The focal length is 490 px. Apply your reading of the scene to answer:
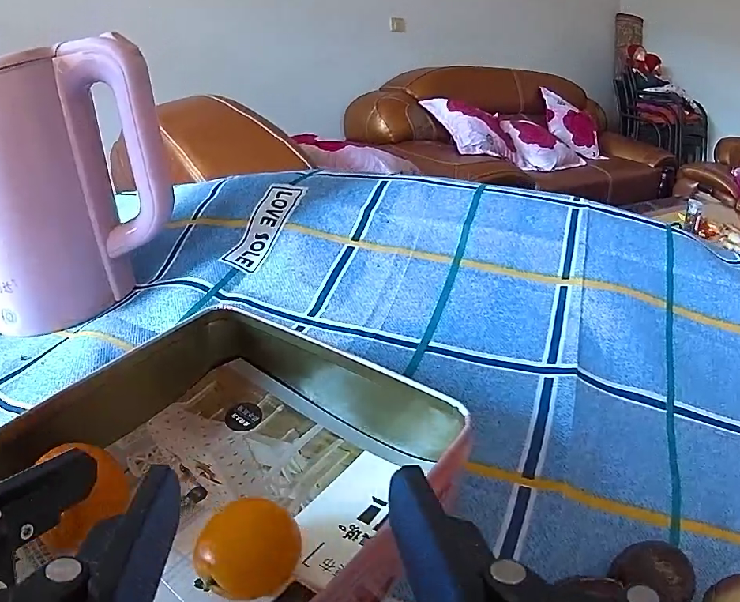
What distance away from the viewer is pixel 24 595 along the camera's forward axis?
51 mm

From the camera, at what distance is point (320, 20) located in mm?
2181

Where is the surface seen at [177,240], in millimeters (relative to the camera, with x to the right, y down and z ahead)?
(-166, -55, 398)

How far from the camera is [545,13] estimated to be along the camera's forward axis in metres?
2.916

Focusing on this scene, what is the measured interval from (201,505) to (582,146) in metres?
2.948

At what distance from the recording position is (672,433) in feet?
0.713

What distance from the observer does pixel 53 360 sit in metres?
0.265

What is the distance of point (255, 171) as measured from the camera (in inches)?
40.61

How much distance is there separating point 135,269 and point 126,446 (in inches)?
8.57

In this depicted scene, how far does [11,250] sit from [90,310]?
7.9 centimetres

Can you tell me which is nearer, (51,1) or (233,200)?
(233,200)

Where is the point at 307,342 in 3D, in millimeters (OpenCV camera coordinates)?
(-28, 19, 217)

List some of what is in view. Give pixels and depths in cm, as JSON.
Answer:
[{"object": "smaller orange fruit", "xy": [249, 547], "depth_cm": 14.4}]

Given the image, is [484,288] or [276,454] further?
[484,288]

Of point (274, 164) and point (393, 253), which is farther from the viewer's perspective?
point (274, 164)

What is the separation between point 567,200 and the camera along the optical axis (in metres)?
0.351

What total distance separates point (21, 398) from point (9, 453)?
0.090 m

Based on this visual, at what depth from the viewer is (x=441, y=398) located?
18.0cm
